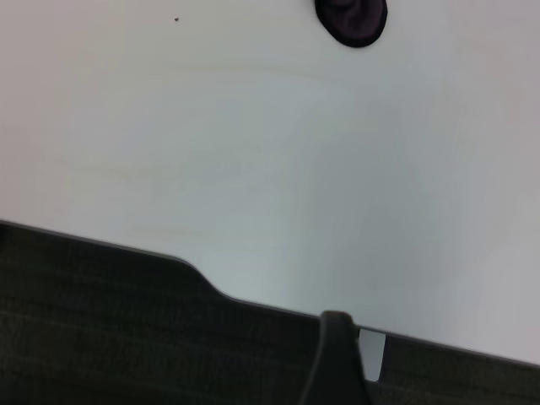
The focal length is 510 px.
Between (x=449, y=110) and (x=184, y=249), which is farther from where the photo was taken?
(x=449, y=110)

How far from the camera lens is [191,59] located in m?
0.526

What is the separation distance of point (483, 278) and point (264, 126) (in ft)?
0.812

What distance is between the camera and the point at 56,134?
0.497 meters

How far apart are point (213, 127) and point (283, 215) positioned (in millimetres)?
113

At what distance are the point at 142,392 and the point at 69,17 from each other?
1.051 metres

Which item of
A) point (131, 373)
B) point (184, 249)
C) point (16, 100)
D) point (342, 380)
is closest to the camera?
point (342, 380)

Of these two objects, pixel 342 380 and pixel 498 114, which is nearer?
pixel 342 380

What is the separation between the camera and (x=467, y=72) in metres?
0.532

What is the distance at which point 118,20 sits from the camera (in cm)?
53.7

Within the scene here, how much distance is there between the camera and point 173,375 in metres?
1.345

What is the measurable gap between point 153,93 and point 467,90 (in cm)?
31.7

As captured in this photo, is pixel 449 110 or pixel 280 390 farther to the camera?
pixel 280 390

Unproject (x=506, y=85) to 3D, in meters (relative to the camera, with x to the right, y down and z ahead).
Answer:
(0.246, -0.124, 0.529)

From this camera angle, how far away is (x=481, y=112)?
51.8cm

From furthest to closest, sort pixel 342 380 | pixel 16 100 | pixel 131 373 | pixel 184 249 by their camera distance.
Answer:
pixel 131 373, pixel 16 100, pixel 184 249, pixel 342 380

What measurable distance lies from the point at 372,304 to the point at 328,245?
2.52 inches

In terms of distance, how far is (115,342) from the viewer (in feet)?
4.480

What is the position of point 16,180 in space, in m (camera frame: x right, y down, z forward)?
(-0.232, -0.024, 0.482)

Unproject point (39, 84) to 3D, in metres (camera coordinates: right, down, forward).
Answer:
(-0.224, -0.121, 0.513)

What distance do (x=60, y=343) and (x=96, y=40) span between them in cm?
105.5

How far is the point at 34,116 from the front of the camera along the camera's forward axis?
1.648 ft

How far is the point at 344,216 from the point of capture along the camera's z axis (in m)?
0.479
